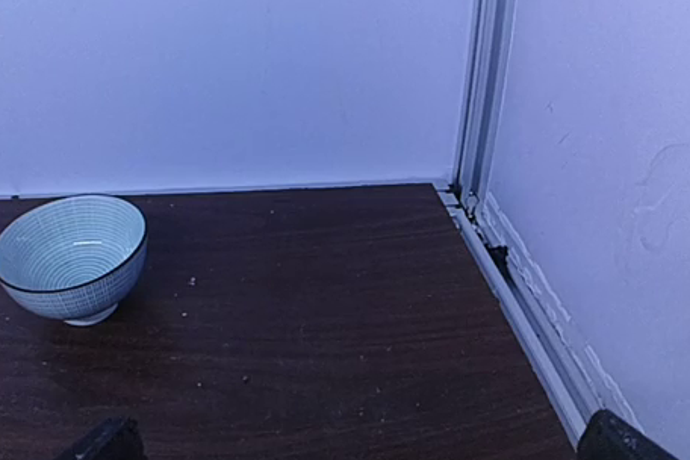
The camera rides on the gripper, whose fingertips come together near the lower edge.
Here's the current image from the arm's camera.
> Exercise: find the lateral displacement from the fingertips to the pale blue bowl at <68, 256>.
211 millimeters left.
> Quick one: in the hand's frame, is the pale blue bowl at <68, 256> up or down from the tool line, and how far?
102 millimeters down.
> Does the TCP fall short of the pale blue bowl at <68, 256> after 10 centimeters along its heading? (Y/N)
Y.
